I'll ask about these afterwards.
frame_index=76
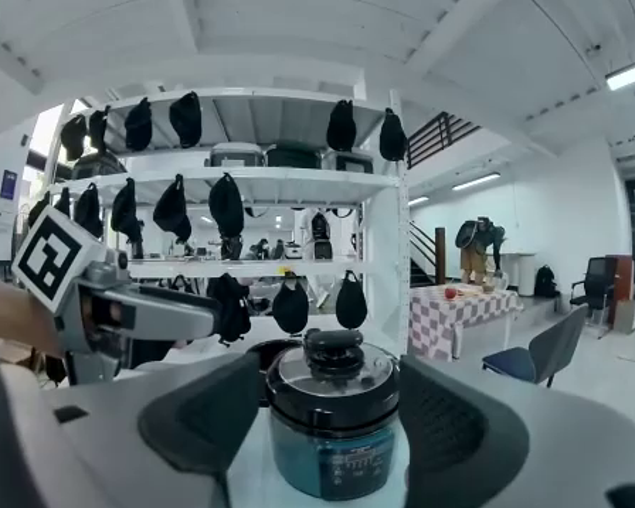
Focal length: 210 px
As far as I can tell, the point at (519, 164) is 2.9 metres from the camera.
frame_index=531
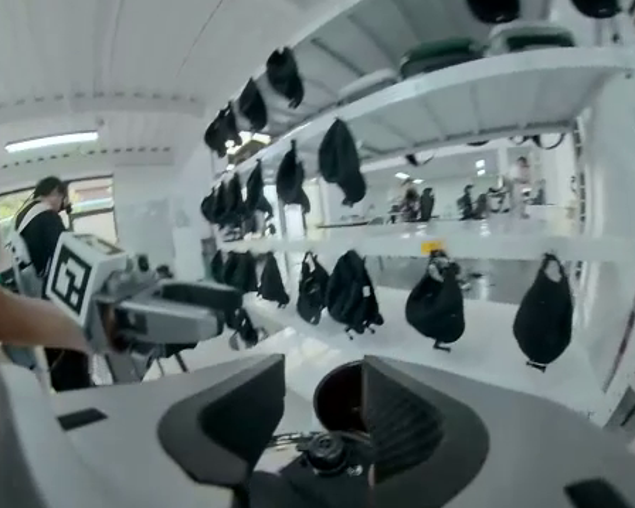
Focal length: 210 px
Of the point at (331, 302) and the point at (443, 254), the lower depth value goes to the point at (443, 254).
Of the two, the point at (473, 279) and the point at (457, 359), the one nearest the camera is the point at (457, 359).
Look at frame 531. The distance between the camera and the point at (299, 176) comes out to 0.7 metres.
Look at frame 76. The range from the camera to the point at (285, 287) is 0.9 metres.
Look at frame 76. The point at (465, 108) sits 1.8 metres from the camera.
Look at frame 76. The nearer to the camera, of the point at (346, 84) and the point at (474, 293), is the point at (474, 293).
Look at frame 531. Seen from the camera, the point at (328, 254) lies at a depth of 0.8 metres.
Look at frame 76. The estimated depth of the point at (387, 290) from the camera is 1.5 metres.
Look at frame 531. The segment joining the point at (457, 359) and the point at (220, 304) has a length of 0.7 metres.
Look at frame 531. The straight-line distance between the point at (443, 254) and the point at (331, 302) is 0.4 metres.
